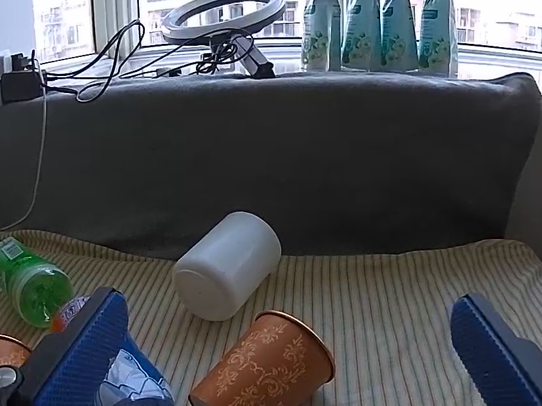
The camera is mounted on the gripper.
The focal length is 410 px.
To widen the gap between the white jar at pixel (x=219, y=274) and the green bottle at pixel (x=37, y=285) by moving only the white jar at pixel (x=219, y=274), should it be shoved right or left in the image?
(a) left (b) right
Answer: b
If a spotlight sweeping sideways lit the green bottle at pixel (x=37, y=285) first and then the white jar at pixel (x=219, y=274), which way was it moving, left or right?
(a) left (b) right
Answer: b
